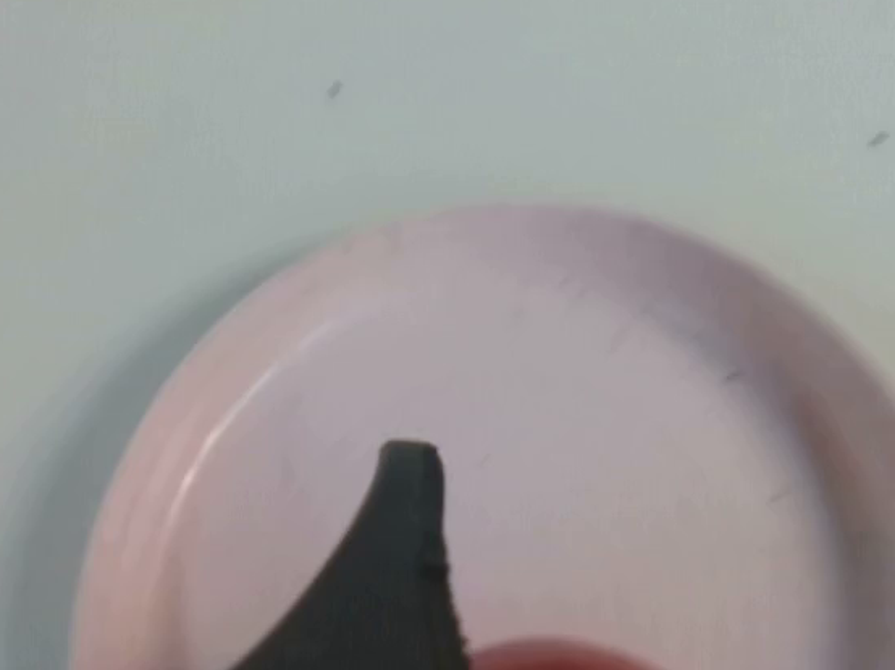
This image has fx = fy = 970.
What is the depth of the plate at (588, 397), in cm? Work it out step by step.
Physical span ≈ 11.2 cm
Opposite edges: (482, 207), (482, 648)
Span in the image = 648 - 207 = 441 px
Depth = focal length × physical span / span in the image = 970 × 11.2 / 441 = 24.6 cm
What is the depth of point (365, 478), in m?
0.243
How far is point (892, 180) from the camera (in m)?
0.275
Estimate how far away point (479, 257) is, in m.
0.264
